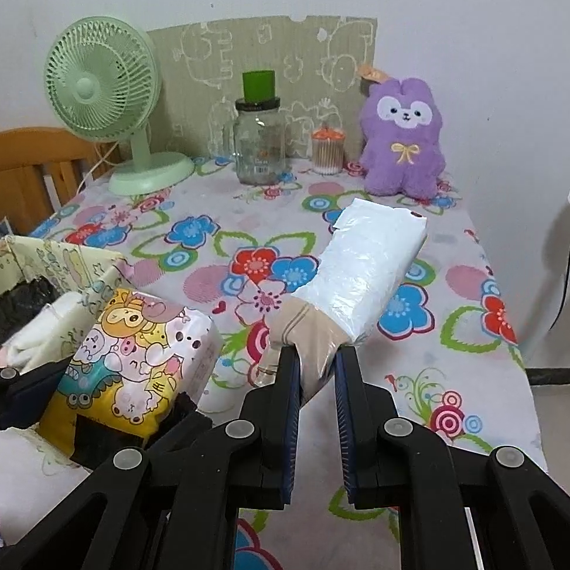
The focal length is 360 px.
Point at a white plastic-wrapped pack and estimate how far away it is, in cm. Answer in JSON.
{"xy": [360, 269], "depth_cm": 13.8}
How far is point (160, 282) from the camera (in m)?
0.388
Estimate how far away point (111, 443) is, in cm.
9.8
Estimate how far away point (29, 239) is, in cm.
28.1
